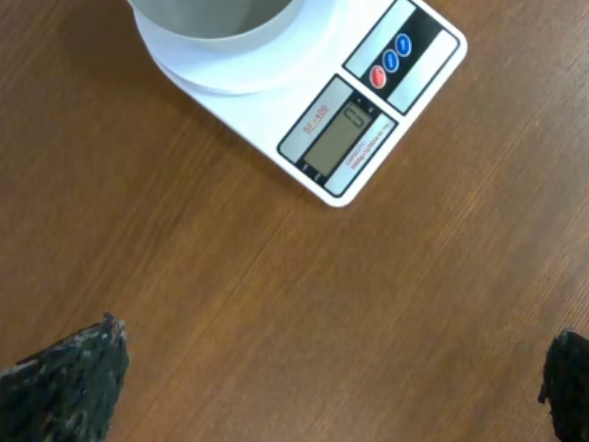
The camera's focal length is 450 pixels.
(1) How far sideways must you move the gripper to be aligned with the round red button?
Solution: Right 0.024 m.
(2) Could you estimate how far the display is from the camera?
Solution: Roughly 0.310 m.
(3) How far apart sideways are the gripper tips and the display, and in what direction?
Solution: Right 0.005 m.
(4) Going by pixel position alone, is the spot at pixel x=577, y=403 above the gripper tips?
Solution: No.
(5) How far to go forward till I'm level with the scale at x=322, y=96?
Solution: Roughly 0.237 m.
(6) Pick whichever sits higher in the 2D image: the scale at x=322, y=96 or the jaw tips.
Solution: The scale at x=322, y=96.
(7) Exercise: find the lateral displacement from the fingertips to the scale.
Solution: Left 0.014 m.
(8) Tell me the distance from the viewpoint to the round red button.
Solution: Roughly 0.313 m.
